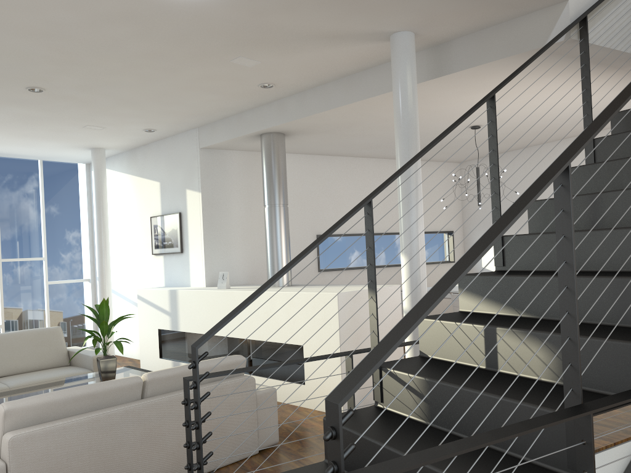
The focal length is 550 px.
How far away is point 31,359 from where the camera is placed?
15.4 feet

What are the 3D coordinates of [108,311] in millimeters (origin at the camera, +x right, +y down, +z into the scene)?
(-1476, 432, 3899)

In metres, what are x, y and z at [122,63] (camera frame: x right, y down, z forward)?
(-1.24, -1.21, 3.51)

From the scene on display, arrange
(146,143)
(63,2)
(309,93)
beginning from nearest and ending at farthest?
(63,2), (309,93), (146,143)

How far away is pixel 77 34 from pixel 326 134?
2414 mm

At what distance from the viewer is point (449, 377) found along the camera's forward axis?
1923mm

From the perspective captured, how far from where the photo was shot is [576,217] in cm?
248

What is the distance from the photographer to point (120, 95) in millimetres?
4193

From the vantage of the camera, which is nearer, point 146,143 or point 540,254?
point 540,254

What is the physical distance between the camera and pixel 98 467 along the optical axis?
245 cm

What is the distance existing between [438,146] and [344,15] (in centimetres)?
312

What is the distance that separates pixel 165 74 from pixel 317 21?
128 centimetres

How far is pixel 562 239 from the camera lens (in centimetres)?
144

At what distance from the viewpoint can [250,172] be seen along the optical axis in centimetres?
559

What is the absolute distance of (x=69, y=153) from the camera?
625cm

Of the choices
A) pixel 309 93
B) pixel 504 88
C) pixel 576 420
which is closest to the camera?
pixel 576 420

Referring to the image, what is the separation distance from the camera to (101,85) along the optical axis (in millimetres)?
3939

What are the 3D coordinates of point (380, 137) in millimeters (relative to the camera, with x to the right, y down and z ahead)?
(623, -1084, 5232)

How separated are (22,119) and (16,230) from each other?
2129 mm

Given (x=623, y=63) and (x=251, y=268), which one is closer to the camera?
(x=623, y=63)

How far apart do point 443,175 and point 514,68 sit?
3602 mm

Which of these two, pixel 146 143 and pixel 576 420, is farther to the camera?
pixel 146 143

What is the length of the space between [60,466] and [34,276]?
189 inches
